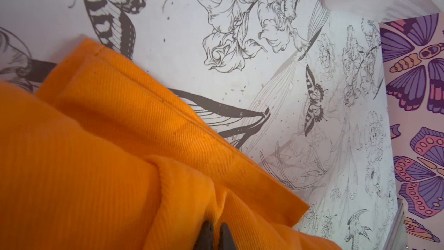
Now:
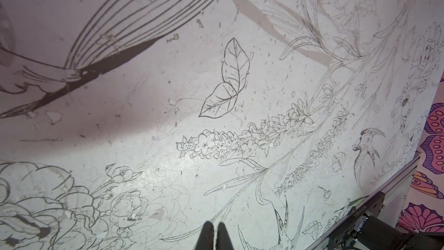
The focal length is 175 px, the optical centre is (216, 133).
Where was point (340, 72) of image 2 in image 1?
[314, 194]
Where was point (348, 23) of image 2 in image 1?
[308, 158]
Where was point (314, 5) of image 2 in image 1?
[279, 167]
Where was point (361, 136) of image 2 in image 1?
[349, 225]
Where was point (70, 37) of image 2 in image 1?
out of view
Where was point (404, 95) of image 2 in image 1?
[369, 171]
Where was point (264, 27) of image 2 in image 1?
hidden
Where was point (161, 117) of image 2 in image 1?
out of view
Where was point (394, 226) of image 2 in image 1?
out of view
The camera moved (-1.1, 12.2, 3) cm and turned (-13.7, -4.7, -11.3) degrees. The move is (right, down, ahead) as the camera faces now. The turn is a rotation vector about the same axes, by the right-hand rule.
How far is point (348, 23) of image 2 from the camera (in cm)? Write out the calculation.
Same point in image 1: (308, 158)
Lens distortion: small, but non-square pixels can throw off triangulation
Estimated depth ≈ 20.3 cm
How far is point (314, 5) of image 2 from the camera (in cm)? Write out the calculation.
Same point in image 1: (279, 167)
Lens distortion: small, but non-square pixels can throw off triangulation
Estimated depth ≈ 17.1 cm
